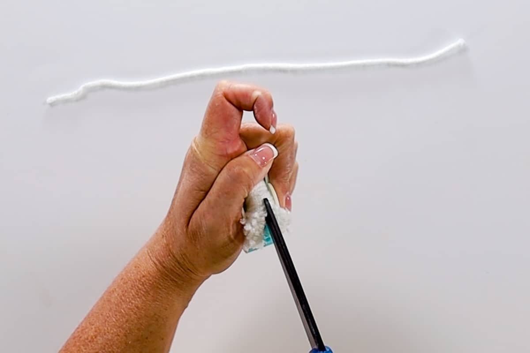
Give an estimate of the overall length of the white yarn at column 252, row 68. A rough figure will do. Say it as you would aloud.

thirteen inches

